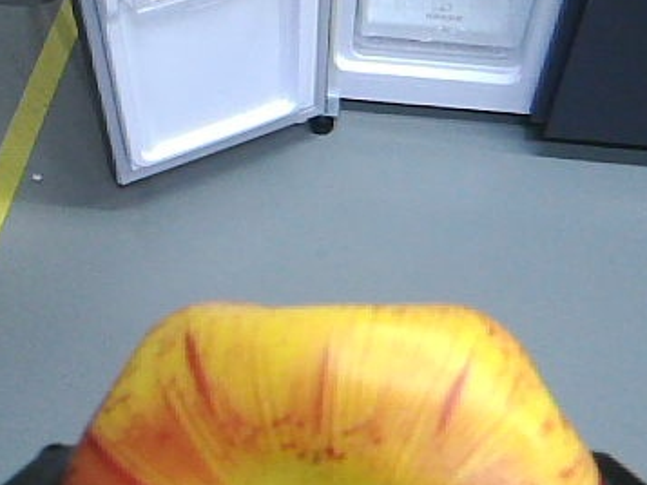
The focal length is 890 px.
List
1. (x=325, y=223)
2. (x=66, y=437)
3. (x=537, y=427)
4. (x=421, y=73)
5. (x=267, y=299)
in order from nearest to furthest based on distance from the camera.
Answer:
(x=537, y=427)
(x=66, y=437)
(x=267, y=299)
(x=325, y=223)
(x=421, y=73)

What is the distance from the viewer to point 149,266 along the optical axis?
4.572ft

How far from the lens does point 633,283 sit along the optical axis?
1403mm

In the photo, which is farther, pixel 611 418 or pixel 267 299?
pixel 267 299

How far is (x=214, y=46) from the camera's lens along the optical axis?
133.4 centimetres

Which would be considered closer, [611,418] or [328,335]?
[328,335]

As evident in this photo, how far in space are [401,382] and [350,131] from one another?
152.1cm

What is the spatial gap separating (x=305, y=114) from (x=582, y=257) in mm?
517

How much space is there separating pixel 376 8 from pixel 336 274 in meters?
0.471

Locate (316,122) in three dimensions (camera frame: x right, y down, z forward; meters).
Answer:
(-0.013, -0.212, 1.591)

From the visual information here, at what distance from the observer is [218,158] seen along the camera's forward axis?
5.080 ft

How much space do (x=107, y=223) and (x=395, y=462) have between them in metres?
1.401

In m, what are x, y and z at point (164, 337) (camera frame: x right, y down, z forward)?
(-0.019, 0.011, 0.107)

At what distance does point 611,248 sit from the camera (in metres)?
1.446

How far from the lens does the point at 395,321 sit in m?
0.102

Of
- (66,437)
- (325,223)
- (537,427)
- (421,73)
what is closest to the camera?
(537,427)

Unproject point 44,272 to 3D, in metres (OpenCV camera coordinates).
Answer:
(-0.429, 0.047, 1.383)

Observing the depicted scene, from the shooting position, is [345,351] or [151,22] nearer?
[345,351]

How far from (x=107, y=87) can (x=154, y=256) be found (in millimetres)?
276

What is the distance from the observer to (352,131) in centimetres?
160.2

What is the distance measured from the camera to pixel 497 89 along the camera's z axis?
5.185ft

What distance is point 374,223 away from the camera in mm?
1466

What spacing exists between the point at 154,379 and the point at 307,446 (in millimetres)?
19
